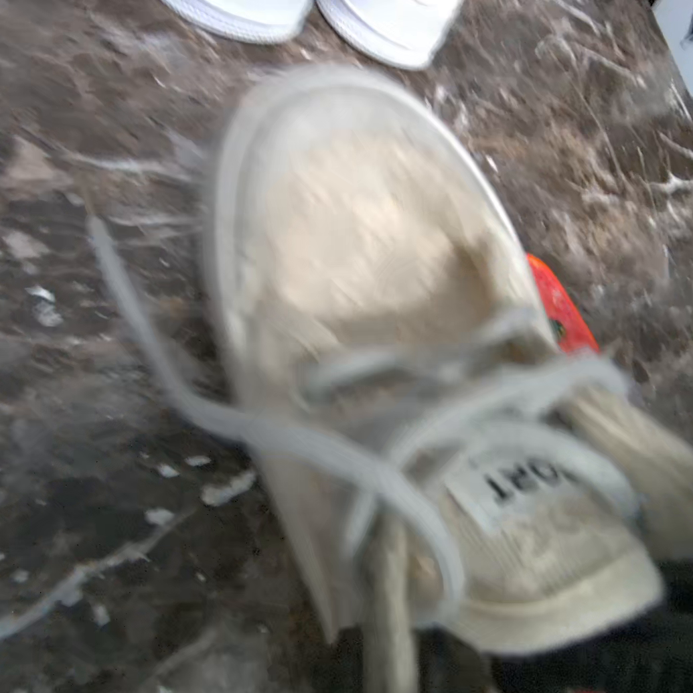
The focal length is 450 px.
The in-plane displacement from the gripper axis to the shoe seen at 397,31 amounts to 7 mm to the right and 137 mm up.
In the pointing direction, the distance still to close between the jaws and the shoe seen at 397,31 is 221 mm.
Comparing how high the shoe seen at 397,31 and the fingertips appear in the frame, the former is higher.
